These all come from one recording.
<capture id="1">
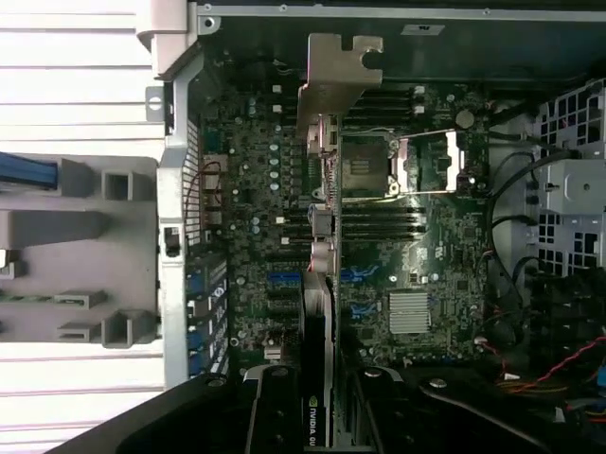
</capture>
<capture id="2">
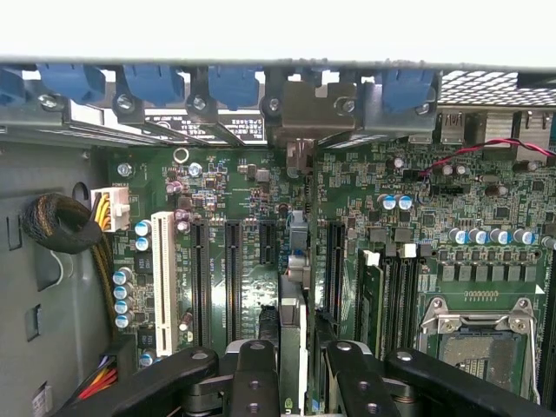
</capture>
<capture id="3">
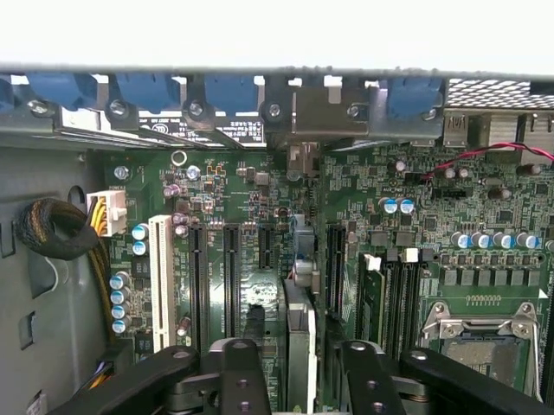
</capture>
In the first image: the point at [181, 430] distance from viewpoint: 8.5 cm
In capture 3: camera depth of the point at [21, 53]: 4.8 cm
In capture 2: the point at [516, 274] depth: 21.0 cm
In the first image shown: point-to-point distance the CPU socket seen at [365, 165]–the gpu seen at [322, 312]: 28.4 cm
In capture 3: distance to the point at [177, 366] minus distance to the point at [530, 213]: -11.4 cm
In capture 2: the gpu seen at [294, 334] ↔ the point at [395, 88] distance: 9.5 cm
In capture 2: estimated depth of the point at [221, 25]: 5.1 cm
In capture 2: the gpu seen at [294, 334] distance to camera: 13.2 cm
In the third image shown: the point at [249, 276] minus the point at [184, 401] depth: 11.8 cm
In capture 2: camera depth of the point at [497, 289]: 21.6 cm
